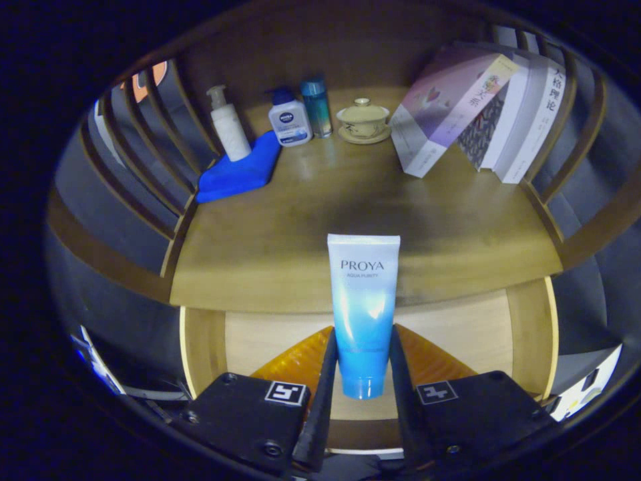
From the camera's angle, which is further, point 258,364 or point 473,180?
point 258,364

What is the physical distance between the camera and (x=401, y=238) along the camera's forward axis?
212 mm

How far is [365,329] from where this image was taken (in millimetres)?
114

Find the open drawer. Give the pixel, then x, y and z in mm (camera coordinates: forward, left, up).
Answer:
(467, 335), at (224, -201, -158)

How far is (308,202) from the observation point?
10.64 inches

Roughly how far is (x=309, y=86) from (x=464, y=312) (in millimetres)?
455

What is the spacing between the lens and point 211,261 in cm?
25.8

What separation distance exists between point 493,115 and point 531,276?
22.9 cm

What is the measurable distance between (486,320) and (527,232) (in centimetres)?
16.2

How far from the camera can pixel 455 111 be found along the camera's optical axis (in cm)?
14.5

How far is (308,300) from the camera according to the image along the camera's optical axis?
0.202 meters

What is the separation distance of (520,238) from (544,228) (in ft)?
0.192

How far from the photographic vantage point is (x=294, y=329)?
0.298 m

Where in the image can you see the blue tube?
(364, 301)

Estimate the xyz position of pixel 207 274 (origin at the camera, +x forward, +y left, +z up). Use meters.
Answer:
(0.248, 0.149, -0.049)

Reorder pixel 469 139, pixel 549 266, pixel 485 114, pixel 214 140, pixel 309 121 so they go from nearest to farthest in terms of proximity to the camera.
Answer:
1. pixel 549 266
2. pixel 485 114
3. pixel 469 139
4. pixel 309 121
5. pixel 214 140

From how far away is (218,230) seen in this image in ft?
0.930

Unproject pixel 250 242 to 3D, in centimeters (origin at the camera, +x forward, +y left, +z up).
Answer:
(25.8, 8.8, -0.3)

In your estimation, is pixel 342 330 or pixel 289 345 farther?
pixel 289 345
